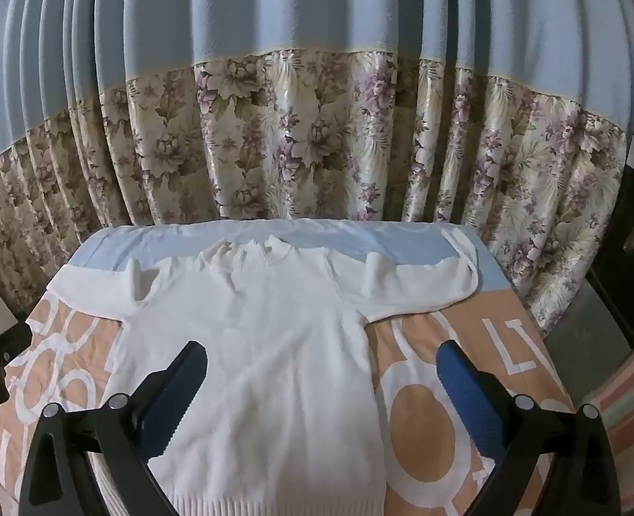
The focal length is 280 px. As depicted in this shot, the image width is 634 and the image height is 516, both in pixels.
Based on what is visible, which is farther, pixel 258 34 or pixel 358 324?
pixel 258 34

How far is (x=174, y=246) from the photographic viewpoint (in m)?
0.565

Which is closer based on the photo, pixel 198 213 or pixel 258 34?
pixel 258 34

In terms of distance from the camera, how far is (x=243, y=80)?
0.630 meters

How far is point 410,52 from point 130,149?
87.1 cm

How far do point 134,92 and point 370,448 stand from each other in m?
0.904

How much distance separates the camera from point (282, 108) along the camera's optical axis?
0.595 meters

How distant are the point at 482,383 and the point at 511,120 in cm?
79.0

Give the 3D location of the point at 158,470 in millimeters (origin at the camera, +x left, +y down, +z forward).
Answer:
(185, 243, 212)

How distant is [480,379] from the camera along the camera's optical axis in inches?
2.74

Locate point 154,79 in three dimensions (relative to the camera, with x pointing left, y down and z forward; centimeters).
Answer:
(44.8, -49.5, 55.4)

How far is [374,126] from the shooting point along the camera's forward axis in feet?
1.998

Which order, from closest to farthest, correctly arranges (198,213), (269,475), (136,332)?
(269,475) < (136,332) < (198,213)

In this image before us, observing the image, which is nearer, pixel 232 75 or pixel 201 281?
pixel 201 281

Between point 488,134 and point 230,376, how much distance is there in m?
0.778

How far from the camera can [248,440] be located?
0.837 feet

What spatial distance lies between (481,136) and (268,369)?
74.4cm

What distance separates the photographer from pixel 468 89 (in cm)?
52.0

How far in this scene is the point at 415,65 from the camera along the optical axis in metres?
0.585

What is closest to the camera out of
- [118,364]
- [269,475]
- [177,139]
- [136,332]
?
[269,475]

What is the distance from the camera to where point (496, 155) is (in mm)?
591

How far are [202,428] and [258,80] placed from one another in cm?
78.6

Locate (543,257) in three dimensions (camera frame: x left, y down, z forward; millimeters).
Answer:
(-696, -7, 651)
